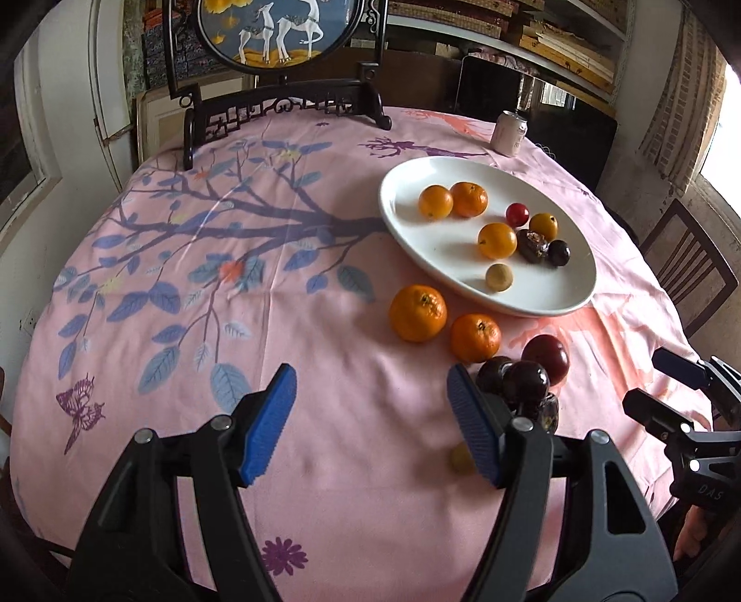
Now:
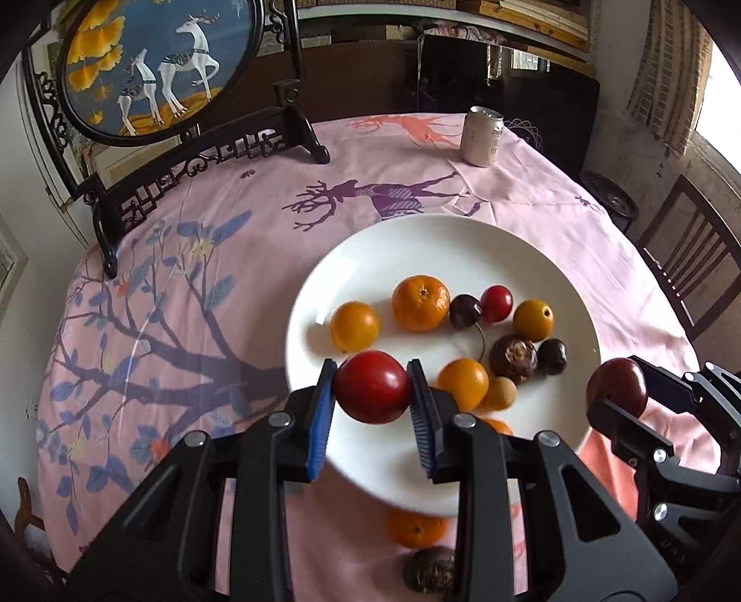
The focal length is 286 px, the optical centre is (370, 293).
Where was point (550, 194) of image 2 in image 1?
[558, 181]
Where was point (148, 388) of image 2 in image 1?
[228, 229]
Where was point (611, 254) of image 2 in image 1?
[603, 227]
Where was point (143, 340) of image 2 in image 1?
[226, 202]
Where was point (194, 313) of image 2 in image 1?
[283, 188]
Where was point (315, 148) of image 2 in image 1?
[380, 117]
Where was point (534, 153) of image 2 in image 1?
[547, 158]
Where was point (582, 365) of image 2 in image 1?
[581, 263]
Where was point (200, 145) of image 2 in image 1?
[289, 91]
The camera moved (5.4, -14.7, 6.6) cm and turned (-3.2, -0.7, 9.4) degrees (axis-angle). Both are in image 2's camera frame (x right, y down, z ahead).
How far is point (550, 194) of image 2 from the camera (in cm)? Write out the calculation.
Same point in image 1: (558, 181)
Lens distortion: too large to triangulate
Depth ~ 34.6 cm
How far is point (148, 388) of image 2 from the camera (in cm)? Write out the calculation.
Same point in image 1: (228, 229)
Lens distortion: too large to triangulate
Depth ~ 19.7 cm
